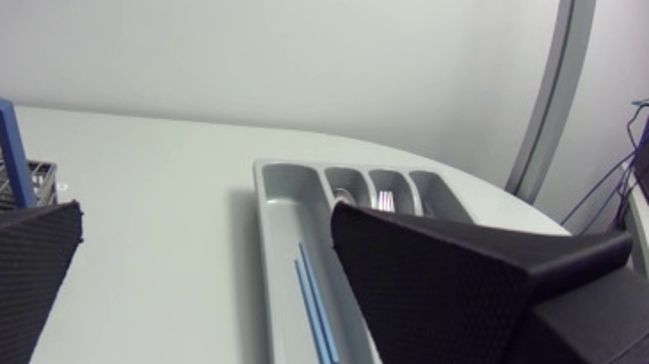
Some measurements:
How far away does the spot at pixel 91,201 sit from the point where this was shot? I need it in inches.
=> around 18.0 in
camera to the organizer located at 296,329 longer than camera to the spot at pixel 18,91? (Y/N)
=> N
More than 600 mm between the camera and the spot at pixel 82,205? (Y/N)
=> N
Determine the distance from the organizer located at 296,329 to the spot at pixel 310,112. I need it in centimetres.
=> around 50.9 cm
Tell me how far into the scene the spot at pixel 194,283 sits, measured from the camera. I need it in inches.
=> around 15.6 in
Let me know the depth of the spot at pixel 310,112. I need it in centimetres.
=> around 80.2 cm
